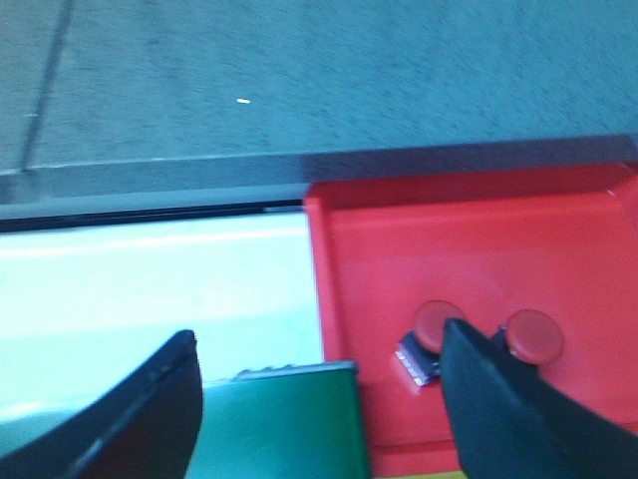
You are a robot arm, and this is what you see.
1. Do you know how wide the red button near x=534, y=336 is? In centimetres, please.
3.6
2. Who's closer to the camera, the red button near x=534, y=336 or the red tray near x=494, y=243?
red button
